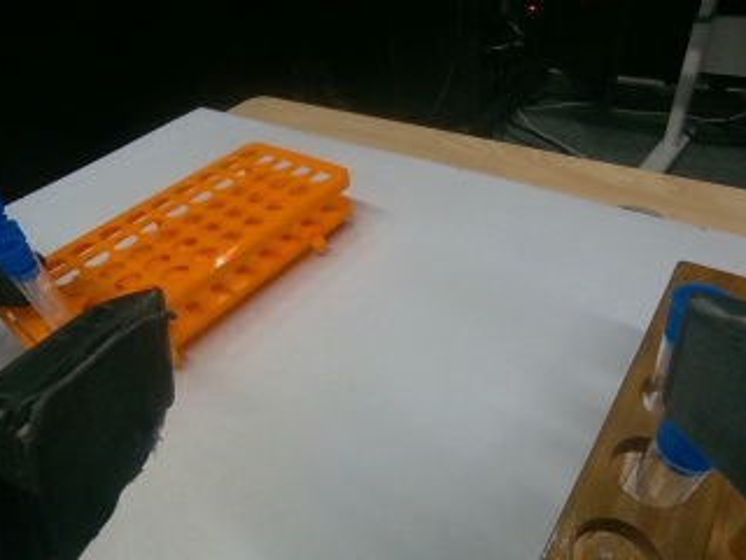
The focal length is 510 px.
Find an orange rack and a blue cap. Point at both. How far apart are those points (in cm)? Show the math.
Orange rack: at (203, 241), depth ≈ 34.7 cm
Blue cap: at (684, 458), depth ≈ 12.6 cm
Gap across the image ≈ 20.3 cm
Depth gap = 34.7 − 12.6 = 22.1 cm
Total distance = √(gap across the image² + depth gap²) = √(20.3² + 22.1²) = 30.0 cm
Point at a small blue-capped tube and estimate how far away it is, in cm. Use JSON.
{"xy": [10, 253], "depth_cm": 24.1}
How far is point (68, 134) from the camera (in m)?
1.061
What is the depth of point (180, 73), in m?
1.291
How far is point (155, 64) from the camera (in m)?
1.214
